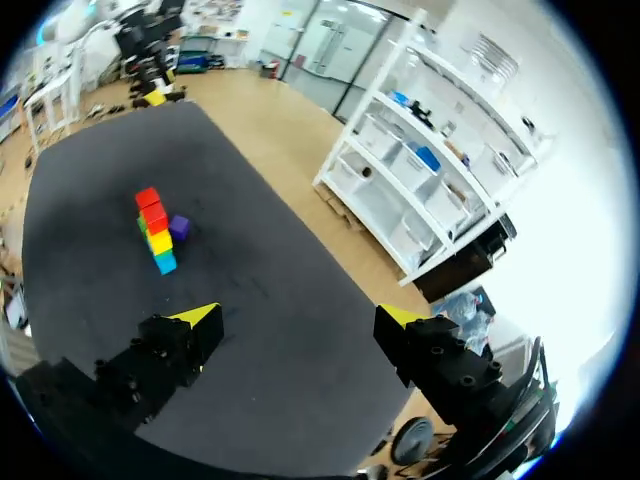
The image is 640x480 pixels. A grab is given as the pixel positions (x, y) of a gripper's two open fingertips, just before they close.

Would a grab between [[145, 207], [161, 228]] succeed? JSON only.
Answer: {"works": false, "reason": "too_narrow"}

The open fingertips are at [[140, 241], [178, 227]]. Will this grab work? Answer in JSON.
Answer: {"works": true}

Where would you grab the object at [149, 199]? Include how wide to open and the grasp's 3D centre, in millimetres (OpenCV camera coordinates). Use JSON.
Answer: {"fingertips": [[139, 229], [170, 216]], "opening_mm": 55, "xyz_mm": [-221, -15, 252]}

